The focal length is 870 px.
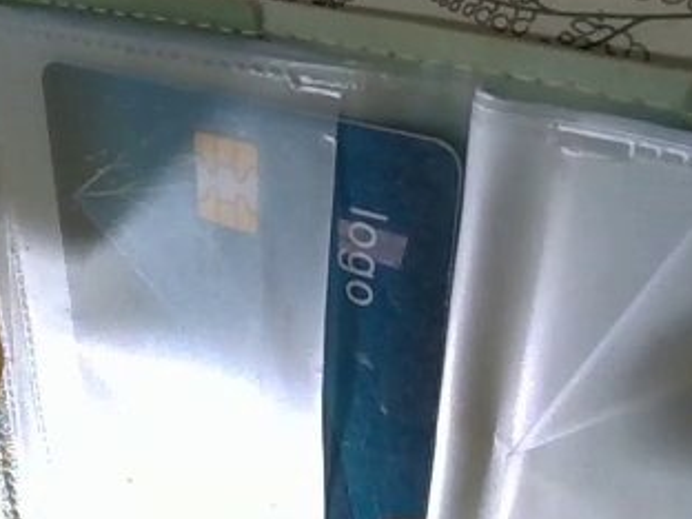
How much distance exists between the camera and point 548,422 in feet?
0.307

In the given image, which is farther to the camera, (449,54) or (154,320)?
(154,320)

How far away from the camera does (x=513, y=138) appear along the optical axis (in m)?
0.082

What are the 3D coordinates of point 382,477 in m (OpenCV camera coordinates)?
(0.004, 0.027, 0.109)

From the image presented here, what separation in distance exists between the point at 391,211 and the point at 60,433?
84mm

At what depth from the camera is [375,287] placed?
96 mm

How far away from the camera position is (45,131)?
0.116 meters

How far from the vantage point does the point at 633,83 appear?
0.076m

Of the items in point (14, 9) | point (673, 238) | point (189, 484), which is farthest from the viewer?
point (189, 484)

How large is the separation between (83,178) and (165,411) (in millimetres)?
37

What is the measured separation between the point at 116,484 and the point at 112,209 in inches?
2.12

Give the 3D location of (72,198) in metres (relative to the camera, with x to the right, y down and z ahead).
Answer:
(-0.038, -0.008, 0.118)

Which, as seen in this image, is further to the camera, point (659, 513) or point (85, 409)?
point (85, 409)

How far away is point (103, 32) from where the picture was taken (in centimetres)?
10.4

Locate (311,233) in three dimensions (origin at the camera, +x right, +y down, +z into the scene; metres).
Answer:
(-0.004, -0.003, 0.099)

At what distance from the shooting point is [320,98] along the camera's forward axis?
0.091 metres

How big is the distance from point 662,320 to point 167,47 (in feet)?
0.201

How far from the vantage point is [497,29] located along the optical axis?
3.24 inches

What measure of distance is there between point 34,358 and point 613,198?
9.8cm

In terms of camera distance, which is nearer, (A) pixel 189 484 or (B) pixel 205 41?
(B) pixel 205 41

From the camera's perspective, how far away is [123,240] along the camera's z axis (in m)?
0.116

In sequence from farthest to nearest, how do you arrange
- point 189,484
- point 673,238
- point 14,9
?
1. point 189,484
2. point 14,9
3. point 673,238

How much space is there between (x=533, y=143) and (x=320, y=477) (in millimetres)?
57
